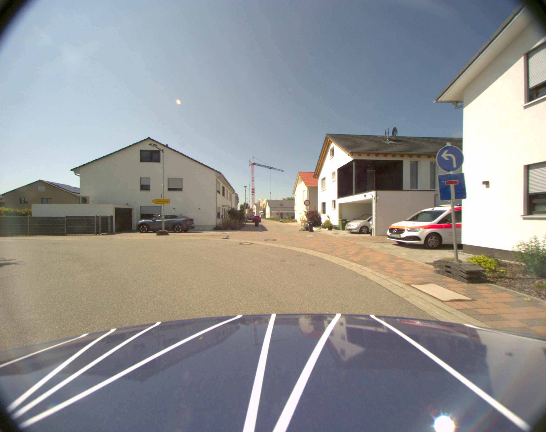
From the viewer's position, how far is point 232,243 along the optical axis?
11.3 meters

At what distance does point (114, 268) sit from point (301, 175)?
29780 millimetres

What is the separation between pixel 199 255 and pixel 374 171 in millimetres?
17907

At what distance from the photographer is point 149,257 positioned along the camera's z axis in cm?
789

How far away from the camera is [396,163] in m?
16.3

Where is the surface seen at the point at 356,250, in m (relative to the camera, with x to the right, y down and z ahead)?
(3.48, 1.39, 8.13)

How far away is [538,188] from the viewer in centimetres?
498

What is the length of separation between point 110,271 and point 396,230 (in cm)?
1065

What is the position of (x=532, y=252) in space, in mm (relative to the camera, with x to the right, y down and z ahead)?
(6690, 898, 4968)

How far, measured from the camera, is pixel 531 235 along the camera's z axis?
5.02 metres

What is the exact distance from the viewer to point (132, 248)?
32.7ft

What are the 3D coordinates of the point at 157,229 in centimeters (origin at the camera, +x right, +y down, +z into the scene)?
(-962, 96, 1585)

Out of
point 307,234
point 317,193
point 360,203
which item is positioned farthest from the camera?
point 317,193

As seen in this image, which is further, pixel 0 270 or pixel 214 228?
pixel 214 228

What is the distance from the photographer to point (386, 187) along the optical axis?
58.7 feet

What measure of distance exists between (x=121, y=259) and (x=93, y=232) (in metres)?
10.2

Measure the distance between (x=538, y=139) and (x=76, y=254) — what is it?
53.7 feet

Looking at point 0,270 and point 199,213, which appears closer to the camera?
point 0,270

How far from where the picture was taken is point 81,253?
349 inches

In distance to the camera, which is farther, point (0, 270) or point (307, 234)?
point (307, 234)

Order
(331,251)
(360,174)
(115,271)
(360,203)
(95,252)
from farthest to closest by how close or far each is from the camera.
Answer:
(360,174)
(360,203)
(95,252)
(331,251)
(115,271)

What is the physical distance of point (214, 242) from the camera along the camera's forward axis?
11816 mm

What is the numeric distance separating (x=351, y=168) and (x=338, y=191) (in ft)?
7.77
